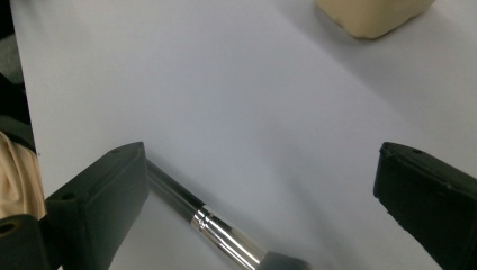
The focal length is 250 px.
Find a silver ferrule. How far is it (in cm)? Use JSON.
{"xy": [228, 239], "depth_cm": 15.3}
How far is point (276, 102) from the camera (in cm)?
20.2
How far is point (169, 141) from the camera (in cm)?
20.6
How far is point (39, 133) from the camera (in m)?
0.23
